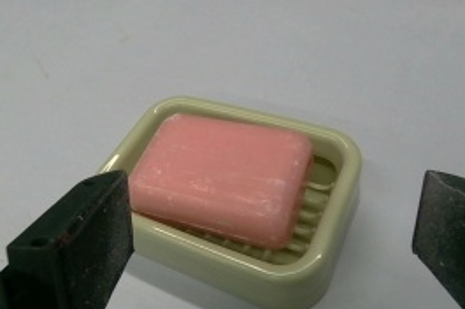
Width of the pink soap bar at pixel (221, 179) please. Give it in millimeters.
53 millimeters, roughly.
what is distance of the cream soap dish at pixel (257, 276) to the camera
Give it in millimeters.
Roughly 152 millimeters from the viewpoint.
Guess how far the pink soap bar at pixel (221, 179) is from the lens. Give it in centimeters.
Around 16.3 centimeters.
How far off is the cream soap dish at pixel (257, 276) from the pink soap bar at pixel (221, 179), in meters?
Just about 0.042 meters.
